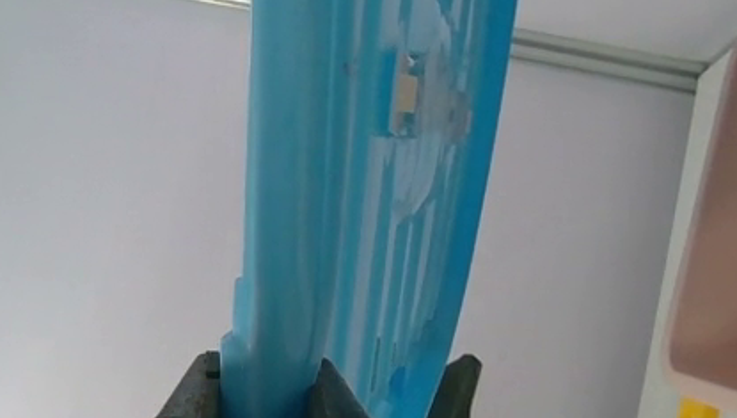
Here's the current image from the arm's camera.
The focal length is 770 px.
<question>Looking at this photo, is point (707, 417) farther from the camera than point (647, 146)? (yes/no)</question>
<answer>No</answer>
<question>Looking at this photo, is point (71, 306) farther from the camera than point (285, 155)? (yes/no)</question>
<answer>Yes</answer>
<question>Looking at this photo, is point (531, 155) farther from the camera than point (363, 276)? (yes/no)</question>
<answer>Yes</answer>
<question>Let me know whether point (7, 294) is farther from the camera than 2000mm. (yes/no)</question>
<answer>No</answer>
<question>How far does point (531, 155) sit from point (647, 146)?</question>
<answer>Approx. 139mm</answer>
